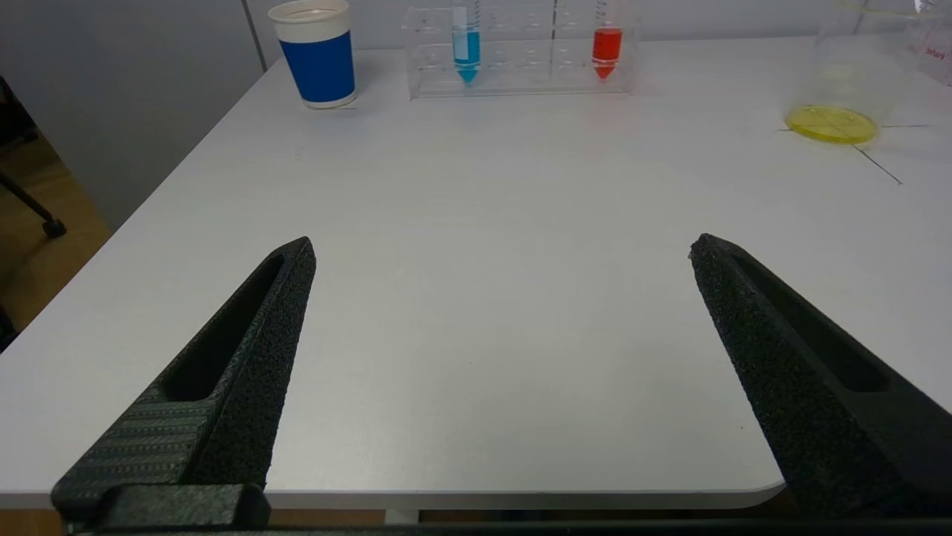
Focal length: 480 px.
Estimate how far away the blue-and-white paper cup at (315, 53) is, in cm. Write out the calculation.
True size ≈ 6.5 cm
Endpoints: (286, 56), (352, 51)
Apparent size = √((352 − 286)² + (56 − 51)²) = 66 px
Distance from the camera = focal length × true size / apparent size = 480 × 6.5 / 66 = 47.3 cm
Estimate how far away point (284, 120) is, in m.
0.500
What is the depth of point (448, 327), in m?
0.282
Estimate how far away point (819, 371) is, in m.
0.077
